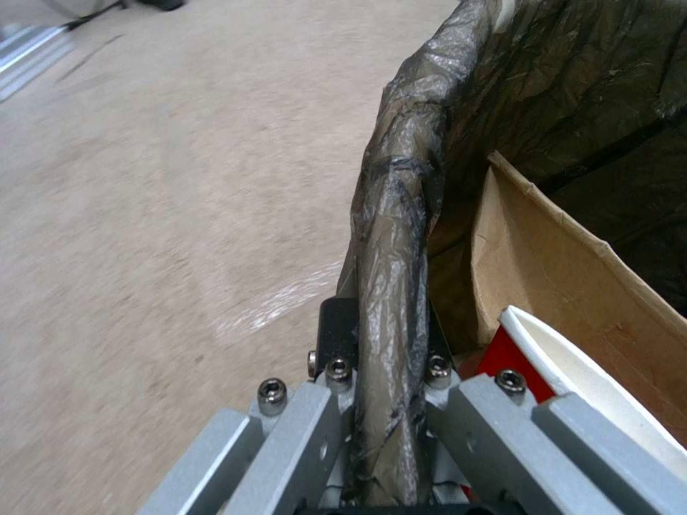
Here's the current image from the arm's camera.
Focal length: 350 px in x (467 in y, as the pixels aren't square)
Input: Quick sanity check: the spot at <269, 212> more than 40 centimeters out from the camera?
Output: yes
Input: Along the viewing direction, how far away is the spot at <33, 404>?
Output: 39.9 centimeters
Input: From the spot at <33, 404>, how far is the spot at <36, 309>?
Output: 11.9 centimeters
Input: The spot at <303, 168> and the spot at <343, 165>: distance?
Output: 6.7 centimeters
